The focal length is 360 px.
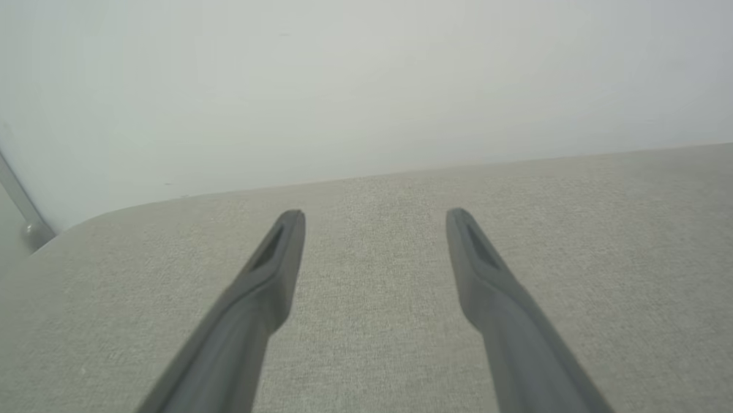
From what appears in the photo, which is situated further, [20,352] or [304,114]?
[304,114]

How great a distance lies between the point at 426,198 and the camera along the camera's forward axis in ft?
1.245

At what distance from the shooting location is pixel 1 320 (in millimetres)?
311

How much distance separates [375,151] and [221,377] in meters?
0.601

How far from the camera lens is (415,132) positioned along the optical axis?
0.628m

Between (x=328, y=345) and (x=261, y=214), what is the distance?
8.00 inches

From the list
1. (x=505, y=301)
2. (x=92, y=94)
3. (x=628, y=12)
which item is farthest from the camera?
(x=92, y=94)

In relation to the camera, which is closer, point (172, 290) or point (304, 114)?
point (172, 290)

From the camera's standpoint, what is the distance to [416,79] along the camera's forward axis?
0.581m

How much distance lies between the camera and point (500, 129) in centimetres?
62.3

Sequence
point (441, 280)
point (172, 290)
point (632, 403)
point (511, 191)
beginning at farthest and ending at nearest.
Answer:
point (511, 191), point (172, 290), point (441, 280), point (632, 403)

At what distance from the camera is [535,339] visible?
2.49 inches

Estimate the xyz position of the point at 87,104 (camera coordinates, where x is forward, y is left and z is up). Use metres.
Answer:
(0.616, 0.474, 0.174)

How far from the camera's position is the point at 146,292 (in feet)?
1.001

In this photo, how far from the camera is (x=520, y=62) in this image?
56.2 cm

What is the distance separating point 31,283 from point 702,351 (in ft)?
1.794

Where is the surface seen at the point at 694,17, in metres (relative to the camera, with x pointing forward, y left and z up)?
(0.514, -0.530, 0.306)

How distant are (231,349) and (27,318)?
1.165ft

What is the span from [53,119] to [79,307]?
0.507 metres

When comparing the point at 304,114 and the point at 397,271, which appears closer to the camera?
the point at 397,271

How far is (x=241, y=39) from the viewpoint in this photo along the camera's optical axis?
0.557 meters

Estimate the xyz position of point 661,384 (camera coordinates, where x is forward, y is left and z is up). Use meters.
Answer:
(0.183, -0.161, -0.098)

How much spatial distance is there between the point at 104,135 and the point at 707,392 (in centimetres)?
83.2
